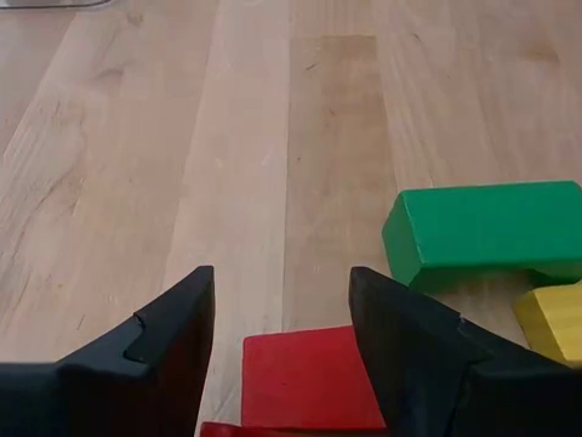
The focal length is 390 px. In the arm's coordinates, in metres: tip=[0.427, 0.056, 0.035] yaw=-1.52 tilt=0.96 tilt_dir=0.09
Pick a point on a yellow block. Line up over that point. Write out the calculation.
Yellow block: pixel (574, 317)
Where the gripper would land: (281, 328)
Gap right in the picture: about 0.093 m
Gap up in the picture: about -0.002 m
Picture right, in the arm's axes = (cos(yaw), sin(yaw)) = (cos(-1.52), sin(-1.52)) = (0.051, -0.999)
Picture up, in the arm's axes = (-sin(yaw), cos(yaw)) = (0.999, 0.051)
Move = gap right * picture right + gap up * picture up = 0.093 * (0.051, -0.999) + (-0.002) * (0.999, 0.051) = (0.003, -0.093) m
Goal = tip + move = (0.427, 0.056) + (0.003, -0.093) = (0.430, -0.037) m
Distance to move = sqrt(0.003^2 + (-0.093)^2) = 0.093 m
Lined up before the move (within 0.02 m)? 0.093 >= 0.02, so no
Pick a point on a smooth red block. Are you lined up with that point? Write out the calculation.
Smooth red block: pixel (307, 390)
Where the gripper would land: (281, 328)
Gap right in the picture: about 0.007 m
Gap up in the picture: about -0.020 m
Picture right, in the arm's axes = (cos(yaw), sin(yaw)) = (cos(-1.52), sin(-1.52)) = (0.051, -0.999)
Picture up, in the arm's axes = (-sin(yaw), cos(yaw)) = (0.999, 0.051)
Move = gap right * picture right + gap up * picture up = 0.007 * (0.051, -0.999) + (-0.020) * (0.999, 0.051) = (-0.020, -0.008) m
Goal = tip + move = (0.427, 0.056) + (-0.020, -0.008) = (0.407, 0.048) m
Distance to move = sqrt((-0.020)^2 + (-0.008)^2) = 0.022 m
Lined up (within 0.02 m)? 0.022 >= 0.02, so no
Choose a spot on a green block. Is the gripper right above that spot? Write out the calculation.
Green block: pixel (463, 231)
Where the gripper would land: (281, 328)
Gap right in the picture: about 0.059 m
Gap up in the picture: about 0.022 m
Picture right, in the arm's axes = (cos(yaw), sin(yaw)) = (cos(-1.52), sin(-1.52)) = (0.051, -0.999)
Picture up, in the arm's axes = (-sin(yaw), cos(yaw)) = (0.999, 0.051)
Move = gap right * picture right + gap up * picture up = 0.059 * (0.051, -0.999) + 0.022 * (0.999, 0.051) = (0.025, -0.058) m
Goal = tip + move = (0.427, 0.056) + (0.025, -0.058) = (0.452, -0.002) m
Distance to move = sqrt(0.025^2 + (-0.058)^2) = 0.063 m
Lined up (within 0.02 m)? 0.063 >= 0.02, so no
